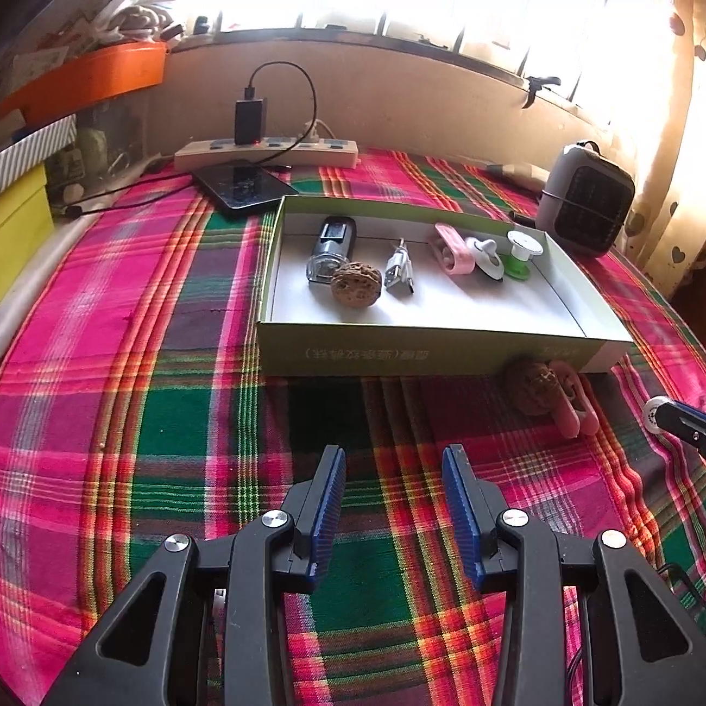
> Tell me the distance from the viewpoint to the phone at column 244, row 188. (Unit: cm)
Its depth is about 27.8 centimeters.
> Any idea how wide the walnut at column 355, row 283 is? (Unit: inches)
That'd be about 1.2 inches.
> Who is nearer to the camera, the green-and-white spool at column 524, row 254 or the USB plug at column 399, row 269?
The nearer one is the USB plug.
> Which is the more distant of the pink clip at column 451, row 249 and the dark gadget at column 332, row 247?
It would be the pink clip.
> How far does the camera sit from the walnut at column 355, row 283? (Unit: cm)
It's roughly 18.6 centimeters from the lens.
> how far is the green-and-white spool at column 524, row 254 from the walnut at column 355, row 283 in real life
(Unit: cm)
Best guess: 16.0 centimeters.
